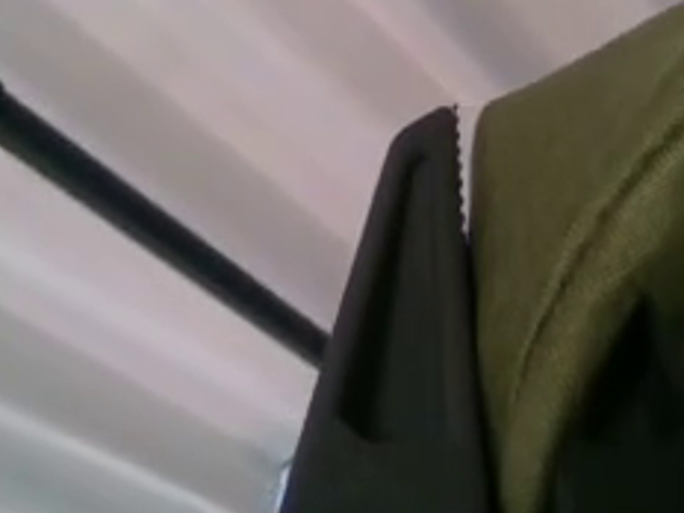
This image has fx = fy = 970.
Please compare pixel 169,473 and pixel 60,222 and say which is nearer to the camera.
Between pixel 169,473 and pixel 60,222, the one closer to the camera is pixel 60,222.

Please compare pixel 402,60 and pixel 122,452 and say which is nearer to the camera.
Between pixel 402,60 and pixel 122,452, the one closer to the camera is pixel 402,60.

Between pixel 63,355 and pixel 122,452, how far is it?
Measured in 3D, the distance from pixel 122,452 to pixel 63,355 is 0.2 m.

In three-dimensional space, how far apart are pixel 4,420 and pixel 252,134?
The Euclidean distance from pixel 4,420 to pixel 252,134 measures 0.5 m.

What's the z-distance of pixel 252,134 from the camera?
Relative to the camera, pixel 252,134 sits at a depth of 1.2 m.

